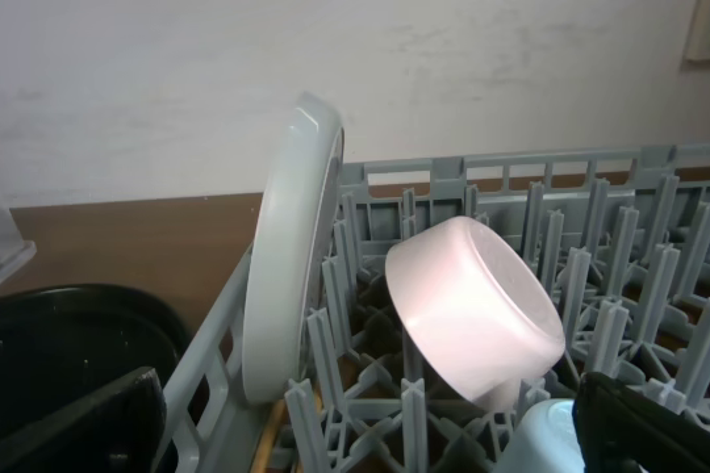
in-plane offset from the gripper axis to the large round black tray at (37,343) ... 30.2 centimetres left and 18.2 centimetres down
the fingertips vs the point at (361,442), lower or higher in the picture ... higher
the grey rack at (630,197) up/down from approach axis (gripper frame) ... 6.4 centimetres down
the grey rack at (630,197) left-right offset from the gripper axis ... 25.3 centimetres right
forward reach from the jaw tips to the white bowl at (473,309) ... 10.6 centimetres
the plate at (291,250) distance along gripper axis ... 10.7 centimetres
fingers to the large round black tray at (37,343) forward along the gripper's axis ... 23.9 centimetres
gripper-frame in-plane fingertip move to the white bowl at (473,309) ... 5.5 centimetres right and 5.1 centimetres down
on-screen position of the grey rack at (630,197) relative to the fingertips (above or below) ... above
